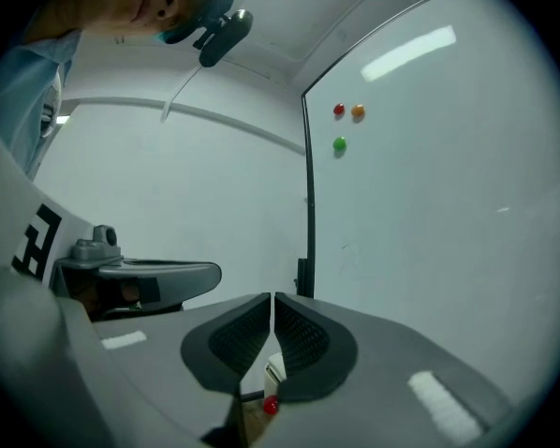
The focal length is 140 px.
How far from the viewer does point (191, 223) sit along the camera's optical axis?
2.337ft

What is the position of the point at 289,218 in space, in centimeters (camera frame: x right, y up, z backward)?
(7.2, 3.8, -103.4)

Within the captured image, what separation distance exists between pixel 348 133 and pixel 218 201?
0.770 metres

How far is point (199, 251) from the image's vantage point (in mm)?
706

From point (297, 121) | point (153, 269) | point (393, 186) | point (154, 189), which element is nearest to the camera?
point (153, 269)

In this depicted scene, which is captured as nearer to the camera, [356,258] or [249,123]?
[356,258]

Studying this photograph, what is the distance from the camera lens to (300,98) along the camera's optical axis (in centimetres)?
136.6

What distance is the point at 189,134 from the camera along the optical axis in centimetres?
78.3

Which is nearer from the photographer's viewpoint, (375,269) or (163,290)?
(163,290)

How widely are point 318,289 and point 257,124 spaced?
4.061 feet

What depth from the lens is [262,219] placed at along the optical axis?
929 millimetres

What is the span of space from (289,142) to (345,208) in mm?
1153

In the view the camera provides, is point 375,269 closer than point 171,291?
No

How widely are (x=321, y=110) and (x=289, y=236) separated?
2.628ft

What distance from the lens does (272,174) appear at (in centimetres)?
104.4

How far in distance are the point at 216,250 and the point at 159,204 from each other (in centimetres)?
42.0

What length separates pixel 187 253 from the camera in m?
0.672

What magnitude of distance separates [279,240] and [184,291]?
2.849ft

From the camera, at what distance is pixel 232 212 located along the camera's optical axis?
0.842 m

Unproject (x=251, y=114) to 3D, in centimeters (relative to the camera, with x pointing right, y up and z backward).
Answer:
(-23.7, 91.5, -100.0)

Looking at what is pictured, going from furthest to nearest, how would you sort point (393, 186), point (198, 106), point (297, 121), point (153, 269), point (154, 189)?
point (297, 121) > point (198, 106) > point (154, 189) > point (393, 186) > point (153, 269)

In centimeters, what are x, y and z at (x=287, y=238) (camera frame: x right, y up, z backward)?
(5.0, -10.3, -99.1)

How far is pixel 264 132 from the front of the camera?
105.0 centimetres
